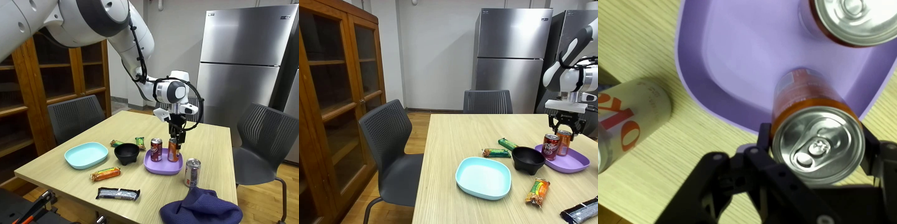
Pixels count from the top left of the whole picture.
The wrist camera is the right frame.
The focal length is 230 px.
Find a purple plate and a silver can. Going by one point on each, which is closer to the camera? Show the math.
Purple plate: at (741, 56), depth ~ 22.1 cm
Silver can: at (643, 106), depth ~ 19.8 cm
Compare the depths: 19.8 < 22.1
Answer: silver can
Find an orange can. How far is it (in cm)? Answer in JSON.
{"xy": [816, 124], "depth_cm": 12.8}
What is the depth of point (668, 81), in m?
0.237
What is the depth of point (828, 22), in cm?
12.0
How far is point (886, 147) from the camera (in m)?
0.126
